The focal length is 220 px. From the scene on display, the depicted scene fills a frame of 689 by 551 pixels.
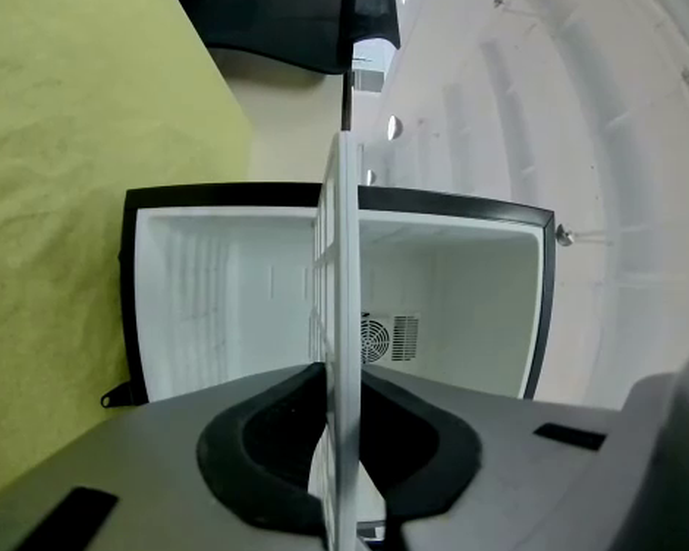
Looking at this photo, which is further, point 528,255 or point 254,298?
point 254,298

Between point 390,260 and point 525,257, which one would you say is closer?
point 525,257

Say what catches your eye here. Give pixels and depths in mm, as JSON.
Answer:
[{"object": "shelf", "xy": [340, 320], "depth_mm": 87}]

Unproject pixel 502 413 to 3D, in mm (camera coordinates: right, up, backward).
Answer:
(51, -46, -58)

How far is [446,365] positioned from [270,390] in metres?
0.302

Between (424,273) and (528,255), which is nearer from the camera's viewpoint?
(528,255)

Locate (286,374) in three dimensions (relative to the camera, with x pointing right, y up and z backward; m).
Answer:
(-0.026, -0.045, -0.094)

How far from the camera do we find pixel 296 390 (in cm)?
8.4

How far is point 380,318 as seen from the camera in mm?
307

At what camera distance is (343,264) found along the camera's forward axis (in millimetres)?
87

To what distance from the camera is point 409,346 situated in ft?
1.027

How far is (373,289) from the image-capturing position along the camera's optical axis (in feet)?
0.992

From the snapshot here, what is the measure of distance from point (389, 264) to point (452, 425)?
0.255 m

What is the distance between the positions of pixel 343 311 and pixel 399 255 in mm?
233

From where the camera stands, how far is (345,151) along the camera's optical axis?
87 millimetres

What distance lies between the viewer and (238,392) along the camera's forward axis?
75 millimetres

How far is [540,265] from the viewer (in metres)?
0.184

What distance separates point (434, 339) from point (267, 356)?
9.43 inches
